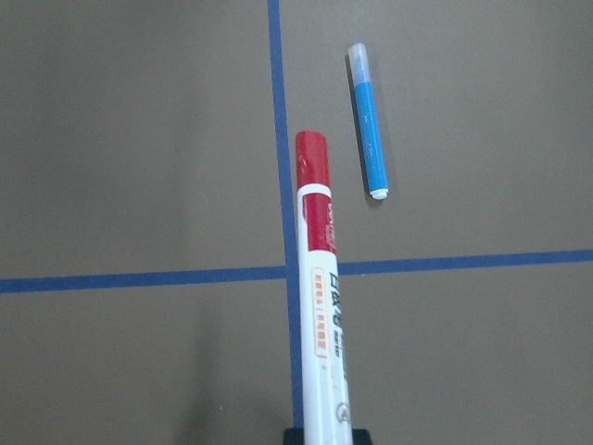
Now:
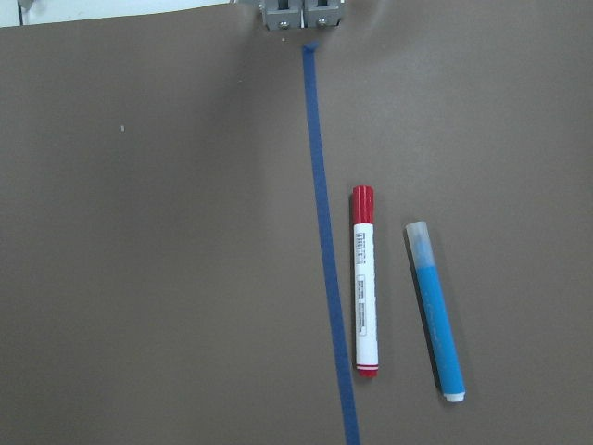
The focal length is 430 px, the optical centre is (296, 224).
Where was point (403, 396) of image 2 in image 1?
[334, 193]
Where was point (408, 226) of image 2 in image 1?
[349, 49]
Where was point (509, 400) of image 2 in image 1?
[424, 201]
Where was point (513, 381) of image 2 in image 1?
[429, 186]
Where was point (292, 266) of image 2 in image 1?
[241, 76]
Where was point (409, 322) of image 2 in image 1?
[344, 132]
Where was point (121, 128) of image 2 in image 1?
out of view
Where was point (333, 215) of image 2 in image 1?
[282, 35]
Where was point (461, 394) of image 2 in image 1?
[384, 191]
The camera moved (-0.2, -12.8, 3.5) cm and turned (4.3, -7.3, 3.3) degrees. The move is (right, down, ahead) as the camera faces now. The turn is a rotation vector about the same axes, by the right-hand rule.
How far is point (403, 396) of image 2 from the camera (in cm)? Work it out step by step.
In image 1: (334, 193)
Lens distortion: small
Corrected for the turn = (334, 193) rotated by (-4.3, 7.3, -3.3) degrees = (389, 221)
Shift in y = 221 - 396 = -175 px
Pixels from centre = 221 - 224 = -3 px
Depth = (focal length * move down - pixels from centre * move ahead) / shift = (430 * (-12.8) - (-3) * 3.5) / (-175) = (-5504 - (-10.5)) / (-175) = -5493.5 / (-175) = 31.4 cm
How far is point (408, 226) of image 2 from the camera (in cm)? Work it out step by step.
In image 1: (349, 49)
Lens distortion: small
Corrected for the turn = (349, 49) rotated by (-4.3, 7.3, -3.3) degrees = (394, 78)
Shift in y = 78 - 226 = -148 px
Pixels from centre = 78 - 224 = -146 px
Depth = (focal length * move down - pixels from centre * move ahead) / shift = (430 * (-12.8) - (-146) * 3.5) / (-148) = (-5504 - (-511)) / (-148) = -4993 / (-148) = 33.7 cm
